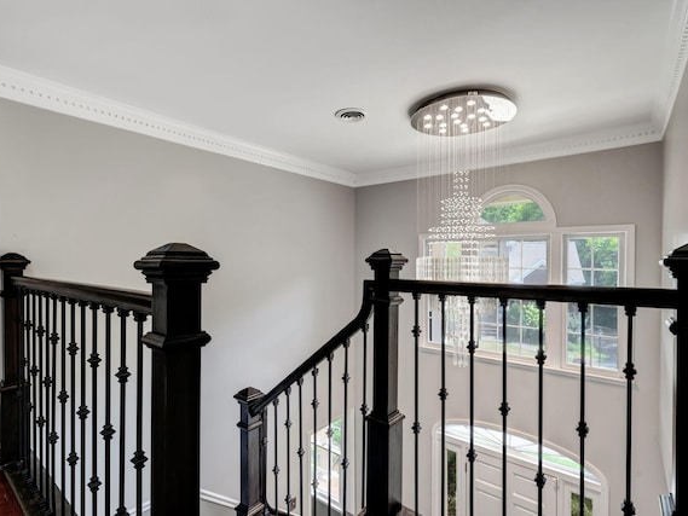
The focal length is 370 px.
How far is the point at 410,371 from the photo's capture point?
4.74 m

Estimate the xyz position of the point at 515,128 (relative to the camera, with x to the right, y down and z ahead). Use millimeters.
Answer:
(1539, -1160, 3284)

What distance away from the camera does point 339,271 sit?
5.08 metres

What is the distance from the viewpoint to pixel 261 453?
217cm

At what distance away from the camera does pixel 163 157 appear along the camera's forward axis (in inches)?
125

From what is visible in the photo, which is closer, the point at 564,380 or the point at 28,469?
the point at 28,469

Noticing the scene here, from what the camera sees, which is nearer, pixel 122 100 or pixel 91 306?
pixel 91 306

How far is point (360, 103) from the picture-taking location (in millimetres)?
2781

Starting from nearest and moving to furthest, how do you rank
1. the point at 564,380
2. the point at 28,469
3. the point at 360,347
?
the point at 28,469 < the point at 564,380 < the point at 360,347

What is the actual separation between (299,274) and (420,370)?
6.46ft

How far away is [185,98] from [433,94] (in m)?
1.81

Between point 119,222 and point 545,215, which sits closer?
point 119,222

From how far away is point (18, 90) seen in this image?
240 cm

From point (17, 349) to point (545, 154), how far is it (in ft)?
14.9

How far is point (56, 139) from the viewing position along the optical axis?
8.45 feet

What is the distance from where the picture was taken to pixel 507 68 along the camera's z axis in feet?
7.44

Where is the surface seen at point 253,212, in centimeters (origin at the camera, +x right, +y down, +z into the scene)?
(-96, -49, 393)

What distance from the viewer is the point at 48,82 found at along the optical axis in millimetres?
2481

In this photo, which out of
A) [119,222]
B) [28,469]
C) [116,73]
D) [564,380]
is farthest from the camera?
[564,380]

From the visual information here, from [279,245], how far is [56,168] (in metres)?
2.14

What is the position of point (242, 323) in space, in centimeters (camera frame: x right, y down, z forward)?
(-105, 67, 383)

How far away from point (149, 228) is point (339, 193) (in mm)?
2567

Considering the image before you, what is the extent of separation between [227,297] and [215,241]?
0.58 metres
